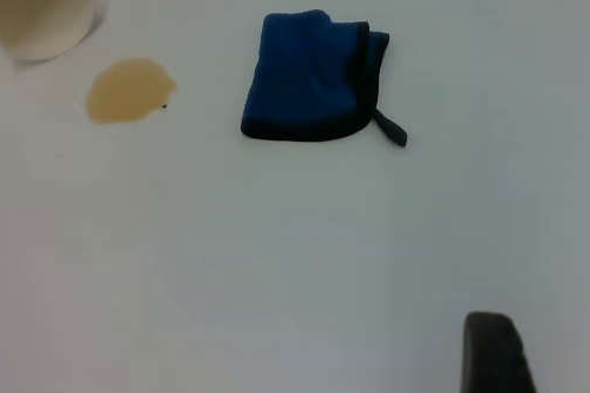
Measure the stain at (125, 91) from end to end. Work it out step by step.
True size ≈ 7.1 cm
Opposite edges: (86, 110), (166, 72)
Size in the image = √((166 - 86)² + (110 - 72)²) = 89 px
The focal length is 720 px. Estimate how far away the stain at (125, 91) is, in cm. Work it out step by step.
Distance from the camera = focal length · true size / size in the image = 720 · 7.1 / 89 = 57.4 cm
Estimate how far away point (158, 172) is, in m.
0.56
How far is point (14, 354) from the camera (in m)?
0.49
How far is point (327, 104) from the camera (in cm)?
57.5
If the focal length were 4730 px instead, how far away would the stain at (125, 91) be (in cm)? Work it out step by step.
Distance from the camera = focal length · true size / size in the image = 4730 · 7.1 / 89 = 377.3 cm
